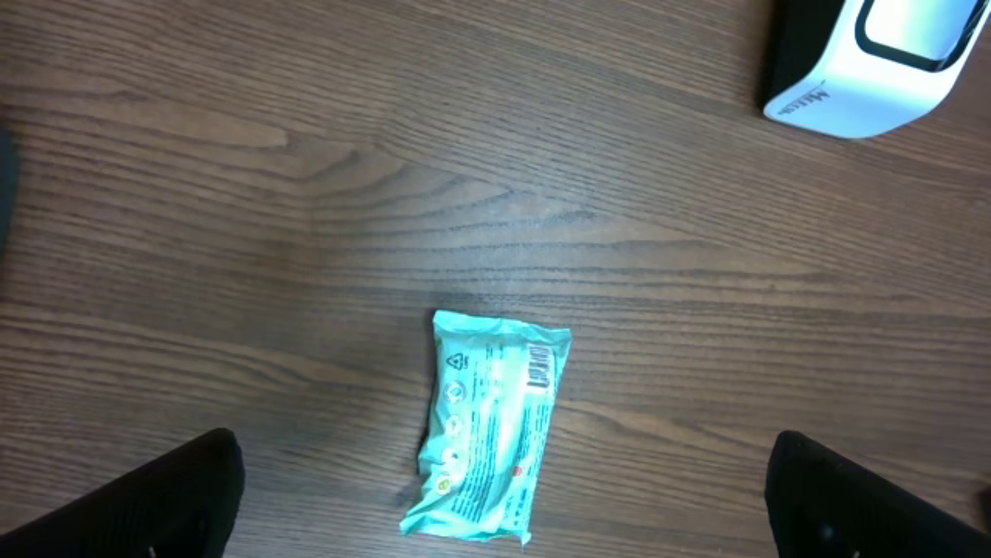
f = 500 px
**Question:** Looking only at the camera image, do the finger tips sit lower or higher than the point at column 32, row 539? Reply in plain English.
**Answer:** The finger tips are higher in the camera image.

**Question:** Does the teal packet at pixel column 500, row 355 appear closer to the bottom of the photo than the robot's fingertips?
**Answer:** No.

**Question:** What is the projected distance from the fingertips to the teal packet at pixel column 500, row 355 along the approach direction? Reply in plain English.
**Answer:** Still 16.8 centimeters.

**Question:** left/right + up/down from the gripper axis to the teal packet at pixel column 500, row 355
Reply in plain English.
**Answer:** Go 0.2 centimeters to the right and 9.2 centimeters down.

